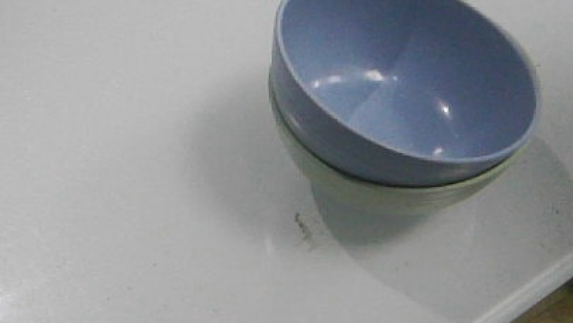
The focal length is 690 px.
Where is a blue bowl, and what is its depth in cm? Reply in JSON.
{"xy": [399, 84], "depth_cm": 39.1}
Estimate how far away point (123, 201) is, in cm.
38.5
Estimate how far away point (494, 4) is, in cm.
45.2
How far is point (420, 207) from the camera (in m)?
0.322
